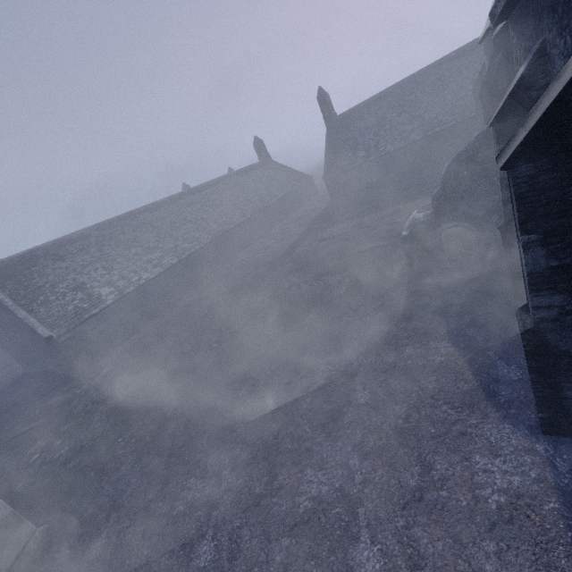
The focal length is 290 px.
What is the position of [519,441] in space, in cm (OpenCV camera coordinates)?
(418, 278, 512)

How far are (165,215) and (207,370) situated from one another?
24.7 meters

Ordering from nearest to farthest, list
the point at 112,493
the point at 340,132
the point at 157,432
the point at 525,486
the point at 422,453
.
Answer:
1. the point at 525,486
2. the point at 422,453
3. the point at 112,493
4. the point at 157,432
5. the point at 340,132

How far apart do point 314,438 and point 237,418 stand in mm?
2852

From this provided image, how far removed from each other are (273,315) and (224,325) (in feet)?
10.7

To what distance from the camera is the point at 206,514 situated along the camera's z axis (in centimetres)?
648

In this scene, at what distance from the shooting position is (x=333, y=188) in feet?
119

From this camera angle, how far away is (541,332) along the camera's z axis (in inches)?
165

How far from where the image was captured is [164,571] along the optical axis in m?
5.79

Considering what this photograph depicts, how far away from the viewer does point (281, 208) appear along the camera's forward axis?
4184 cm

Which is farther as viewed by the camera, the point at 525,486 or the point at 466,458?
the point at 466,458

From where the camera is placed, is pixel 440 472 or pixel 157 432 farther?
pixel 157 432

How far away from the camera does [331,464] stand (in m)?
6.25

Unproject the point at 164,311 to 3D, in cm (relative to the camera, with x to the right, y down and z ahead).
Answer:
(-1044, 218, 2448)

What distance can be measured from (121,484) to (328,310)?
29.8 feet

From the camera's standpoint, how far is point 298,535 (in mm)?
5312

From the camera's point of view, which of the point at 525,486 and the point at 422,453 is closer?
the point at 525,486

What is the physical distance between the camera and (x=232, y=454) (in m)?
7.66

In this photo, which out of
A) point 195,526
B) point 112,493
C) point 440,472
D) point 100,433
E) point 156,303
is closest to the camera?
point 440,472

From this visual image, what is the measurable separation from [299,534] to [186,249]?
86.1 ft

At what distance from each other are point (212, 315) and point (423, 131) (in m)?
28.3

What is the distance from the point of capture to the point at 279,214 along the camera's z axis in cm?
4109

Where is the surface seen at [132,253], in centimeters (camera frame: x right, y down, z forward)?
(-1390, -296, 2594)
